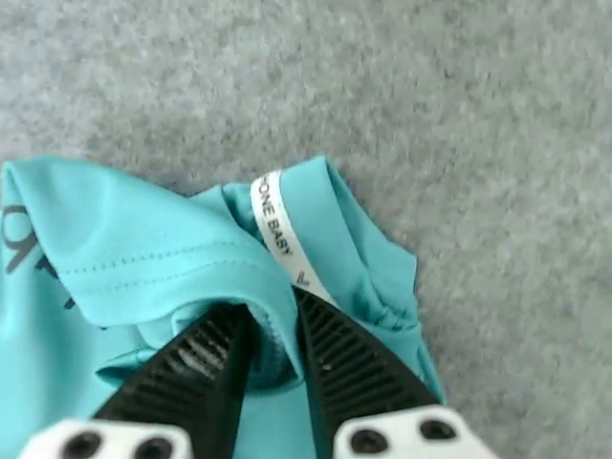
I'd like to know which is nearer the camera: the point at (404, 139) or the point at (229, 404).

The point at (229, 404).

I'd like to know which is nearer the camera: the point at (31, 371) or the point at (216, 158).

The point at (31, 371).

I'd like to know which is nearer the camera: the point at (561, 146) or the point at (37, 403).

The point at (37, 403).

What's the distance from my viewpoint to the point at (476, 75) in cm?

About 18.4 cm.

